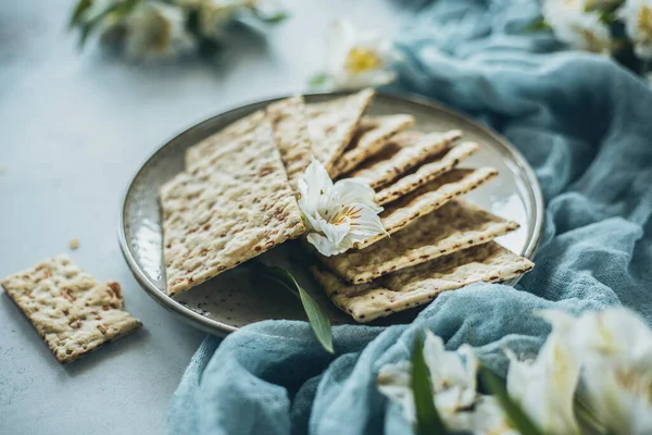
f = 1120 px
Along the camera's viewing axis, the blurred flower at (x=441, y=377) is 523 millimetres out.
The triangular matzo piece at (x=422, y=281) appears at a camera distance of 599 millimetres.
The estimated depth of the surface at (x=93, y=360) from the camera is 610 millimetres.
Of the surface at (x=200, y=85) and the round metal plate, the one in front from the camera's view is the round metal plate.
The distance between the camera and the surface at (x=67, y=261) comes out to 664 millimetres.
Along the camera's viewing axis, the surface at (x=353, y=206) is 600 millimetres out.
